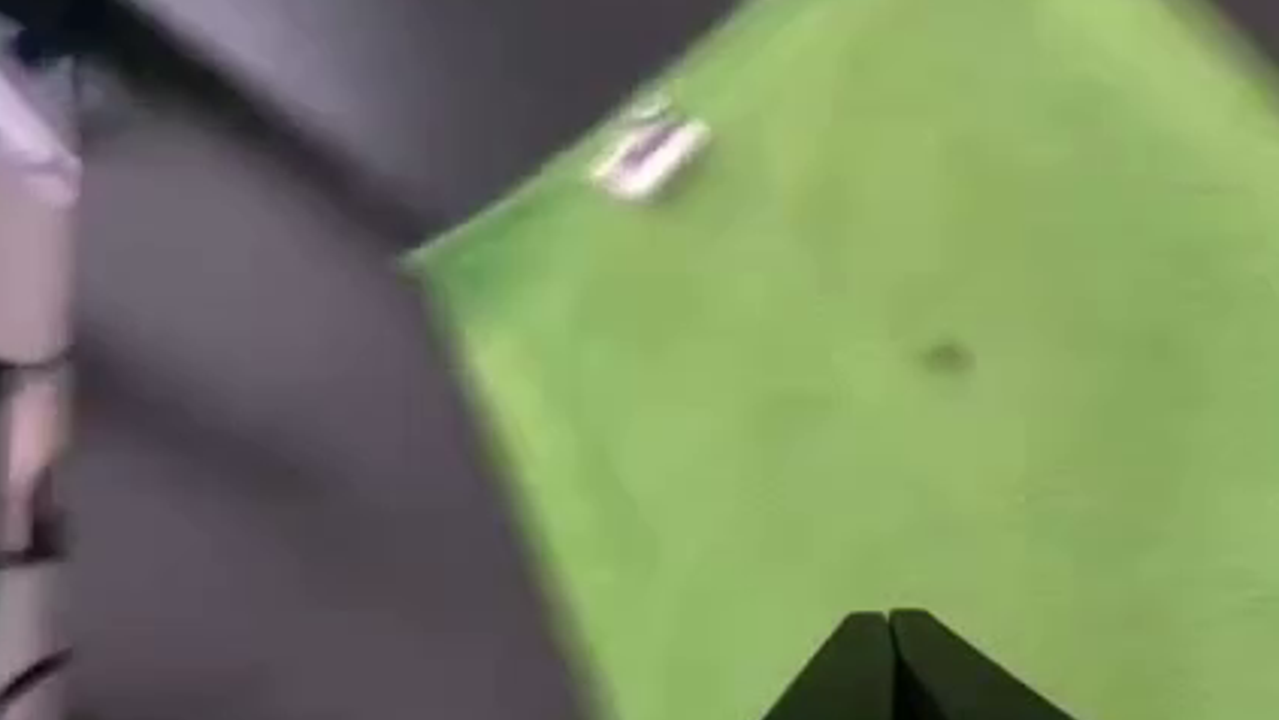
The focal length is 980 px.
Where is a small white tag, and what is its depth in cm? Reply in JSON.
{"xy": [657, 143], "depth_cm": 24.5}
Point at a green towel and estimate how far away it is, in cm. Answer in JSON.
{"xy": [1029, 358], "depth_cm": 17.5}
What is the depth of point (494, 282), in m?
0.264
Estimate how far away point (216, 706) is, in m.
0.282
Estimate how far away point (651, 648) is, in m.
0.202
